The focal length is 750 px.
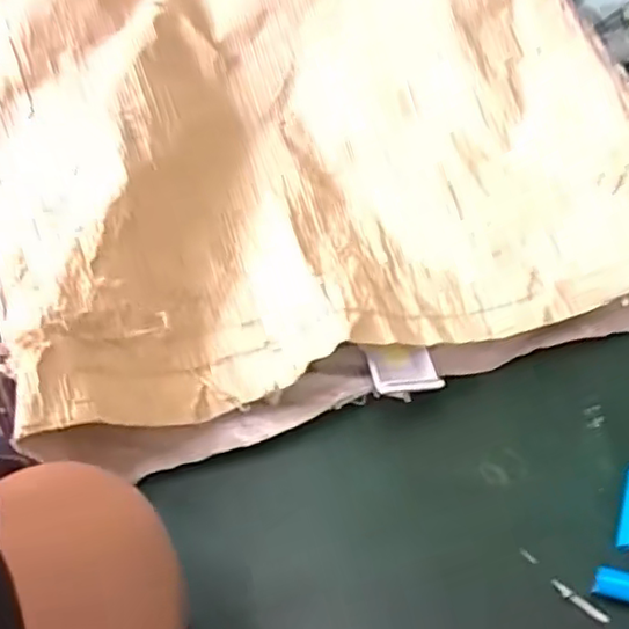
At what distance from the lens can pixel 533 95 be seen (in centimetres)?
53.4

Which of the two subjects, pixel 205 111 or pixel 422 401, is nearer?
pixel 422 401

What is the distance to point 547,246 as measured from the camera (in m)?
0.47

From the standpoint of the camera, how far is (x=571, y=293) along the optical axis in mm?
449

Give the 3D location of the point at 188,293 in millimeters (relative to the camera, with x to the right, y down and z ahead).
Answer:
(-76, -12, 463)

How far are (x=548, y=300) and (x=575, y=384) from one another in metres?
0.06

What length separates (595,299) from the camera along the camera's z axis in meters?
0.45

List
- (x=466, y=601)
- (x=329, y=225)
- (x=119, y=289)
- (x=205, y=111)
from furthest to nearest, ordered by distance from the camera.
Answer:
1. (x=205, y=111)
2. (x=329, y=225)
3. (x=119, y=289)
4. (x=466, y=601)

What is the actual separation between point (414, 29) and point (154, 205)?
24.5 centimetres

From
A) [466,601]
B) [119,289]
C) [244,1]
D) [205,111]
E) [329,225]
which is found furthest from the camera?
[244,1]

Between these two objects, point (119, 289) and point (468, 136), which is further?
point (468, 136)

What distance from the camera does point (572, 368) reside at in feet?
1.52

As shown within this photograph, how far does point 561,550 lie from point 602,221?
0.21m

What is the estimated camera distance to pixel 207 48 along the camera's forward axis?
1.921 ft

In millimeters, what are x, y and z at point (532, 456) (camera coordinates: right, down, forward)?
(130, 85, 431)

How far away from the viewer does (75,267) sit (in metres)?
0.43

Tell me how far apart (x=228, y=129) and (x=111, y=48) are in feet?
0.33

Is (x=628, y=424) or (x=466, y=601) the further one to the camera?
(x=628, y=424)

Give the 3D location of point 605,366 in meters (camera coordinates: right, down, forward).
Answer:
(0.184, 0.033, 0.459)

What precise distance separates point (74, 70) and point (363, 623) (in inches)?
16.81

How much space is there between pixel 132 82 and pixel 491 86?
254 mm

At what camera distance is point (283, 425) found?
1.430 ft

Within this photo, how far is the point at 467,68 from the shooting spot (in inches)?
21.92
